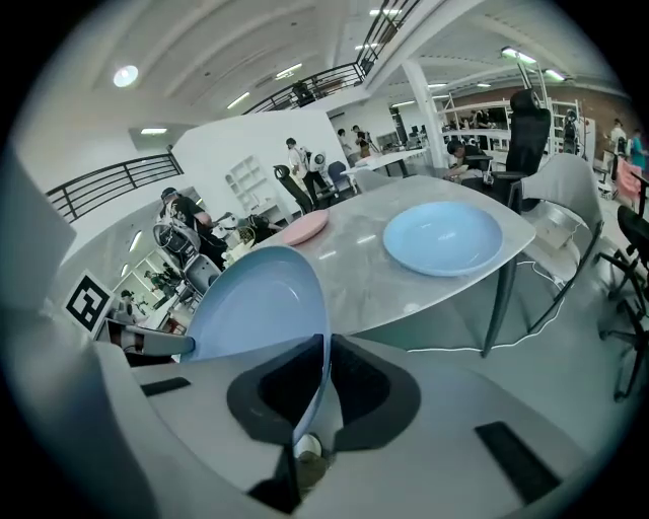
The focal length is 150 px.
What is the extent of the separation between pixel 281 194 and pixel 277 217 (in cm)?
62.2

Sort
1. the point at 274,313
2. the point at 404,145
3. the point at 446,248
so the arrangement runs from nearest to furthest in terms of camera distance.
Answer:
the point at 274,313 < the point at 446,248 < the point at 404,145

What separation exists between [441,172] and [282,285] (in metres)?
3.824

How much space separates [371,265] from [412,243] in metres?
0.104

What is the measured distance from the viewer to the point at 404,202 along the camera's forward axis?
0.484 metres

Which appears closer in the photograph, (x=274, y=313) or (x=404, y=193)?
(x=274, y=313)

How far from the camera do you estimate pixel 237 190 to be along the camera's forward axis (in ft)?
11.118

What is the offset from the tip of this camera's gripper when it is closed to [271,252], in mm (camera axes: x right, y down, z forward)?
(-61, -63, 69)

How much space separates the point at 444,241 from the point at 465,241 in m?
0.044

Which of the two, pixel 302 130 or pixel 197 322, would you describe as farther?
pixel 302 130

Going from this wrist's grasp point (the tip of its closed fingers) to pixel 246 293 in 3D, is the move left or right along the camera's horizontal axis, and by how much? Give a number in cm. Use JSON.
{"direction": "left", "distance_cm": 9.6}

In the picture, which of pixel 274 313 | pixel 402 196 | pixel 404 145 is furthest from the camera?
pixel 404 145

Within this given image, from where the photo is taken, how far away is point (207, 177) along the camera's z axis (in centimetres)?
311.3

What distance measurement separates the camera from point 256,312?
162mm

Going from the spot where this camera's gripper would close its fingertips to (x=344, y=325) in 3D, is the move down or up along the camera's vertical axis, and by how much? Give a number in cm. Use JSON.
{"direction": "down", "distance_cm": 5.9}

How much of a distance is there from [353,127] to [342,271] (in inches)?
236.47

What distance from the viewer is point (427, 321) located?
20.3 cm

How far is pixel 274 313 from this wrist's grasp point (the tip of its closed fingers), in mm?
70

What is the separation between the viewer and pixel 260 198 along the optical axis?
3.581 m

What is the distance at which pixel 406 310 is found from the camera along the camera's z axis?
220 mm

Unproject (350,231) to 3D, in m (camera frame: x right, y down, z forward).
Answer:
(0.073, -0.096, 0.489)

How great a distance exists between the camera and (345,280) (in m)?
0.334

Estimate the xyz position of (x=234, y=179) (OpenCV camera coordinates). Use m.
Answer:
(-2.356, -2.060, 3.248)

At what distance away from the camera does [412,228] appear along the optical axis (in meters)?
0.349

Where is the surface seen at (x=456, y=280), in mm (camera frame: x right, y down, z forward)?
(213, 31, 207)

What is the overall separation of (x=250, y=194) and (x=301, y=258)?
13.888 ft

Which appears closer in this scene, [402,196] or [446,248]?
[446,248]
